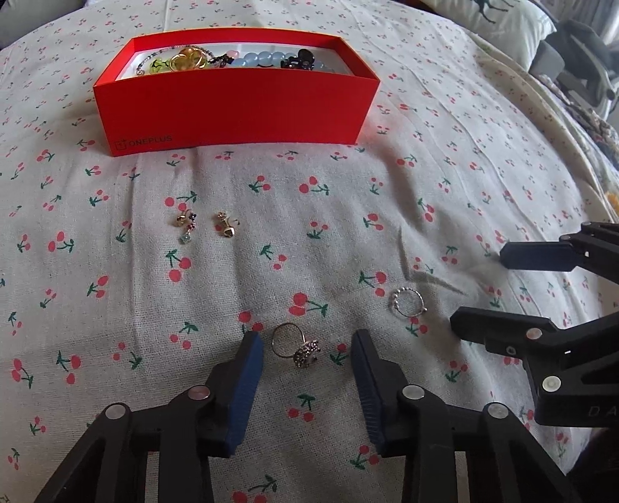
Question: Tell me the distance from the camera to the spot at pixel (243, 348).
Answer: Roughly 0.102m

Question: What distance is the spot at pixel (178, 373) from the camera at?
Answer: Roughly 0.102m

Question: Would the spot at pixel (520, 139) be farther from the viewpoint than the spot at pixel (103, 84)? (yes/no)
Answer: Yes

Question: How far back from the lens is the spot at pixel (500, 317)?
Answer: Roughly 0.104m

